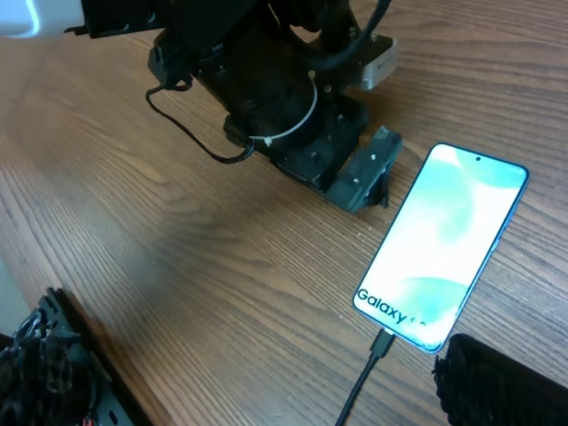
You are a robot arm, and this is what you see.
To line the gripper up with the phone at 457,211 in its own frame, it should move 6.1 inches to the right and 2.2 inches down.
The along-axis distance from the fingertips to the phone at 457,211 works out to 8.1 inches.
